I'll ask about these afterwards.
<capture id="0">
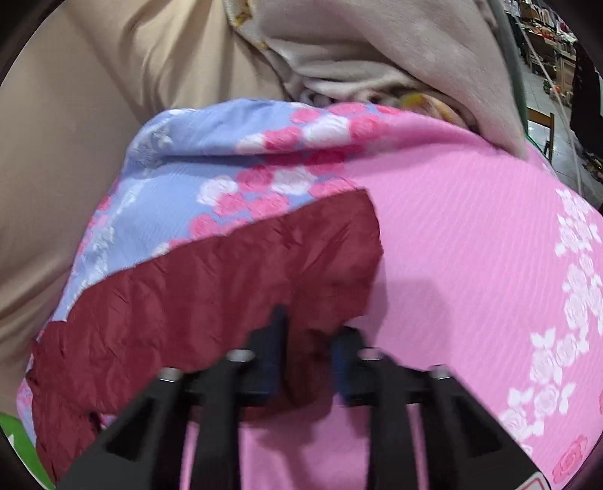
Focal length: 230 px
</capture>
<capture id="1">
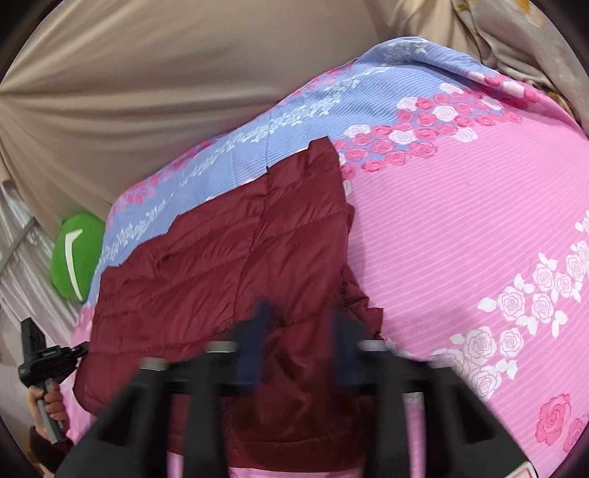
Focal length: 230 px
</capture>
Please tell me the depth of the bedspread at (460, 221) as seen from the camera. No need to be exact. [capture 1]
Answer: approx. 16 cm
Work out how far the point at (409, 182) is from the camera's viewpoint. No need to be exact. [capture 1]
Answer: approx. 21 cm
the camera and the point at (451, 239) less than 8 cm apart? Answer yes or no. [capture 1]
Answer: no
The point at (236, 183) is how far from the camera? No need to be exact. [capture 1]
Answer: approx. 38 cm
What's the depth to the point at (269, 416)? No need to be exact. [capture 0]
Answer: approx. 12 cm
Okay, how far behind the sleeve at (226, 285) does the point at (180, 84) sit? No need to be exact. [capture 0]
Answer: approx. 6 cm
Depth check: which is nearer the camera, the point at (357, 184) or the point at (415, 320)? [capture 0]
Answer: the point at (415, 320)
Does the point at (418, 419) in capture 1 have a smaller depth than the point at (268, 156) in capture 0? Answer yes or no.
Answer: yes
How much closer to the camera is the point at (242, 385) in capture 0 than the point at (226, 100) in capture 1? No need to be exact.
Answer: 37 cm
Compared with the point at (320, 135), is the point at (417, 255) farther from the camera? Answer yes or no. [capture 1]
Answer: no
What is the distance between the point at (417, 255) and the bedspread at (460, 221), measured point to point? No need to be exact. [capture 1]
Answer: approx. 5 cm
